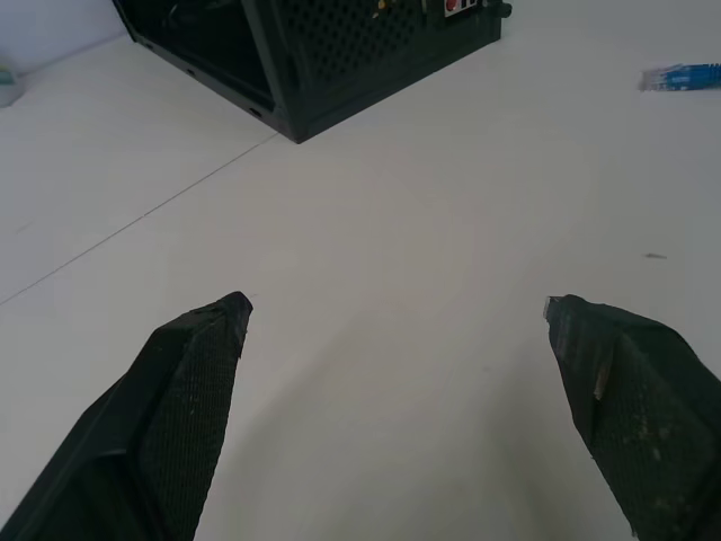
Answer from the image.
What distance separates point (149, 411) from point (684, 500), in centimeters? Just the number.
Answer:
7.5
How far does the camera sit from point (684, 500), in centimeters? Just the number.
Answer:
6.0
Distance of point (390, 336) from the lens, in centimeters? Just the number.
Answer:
15.9
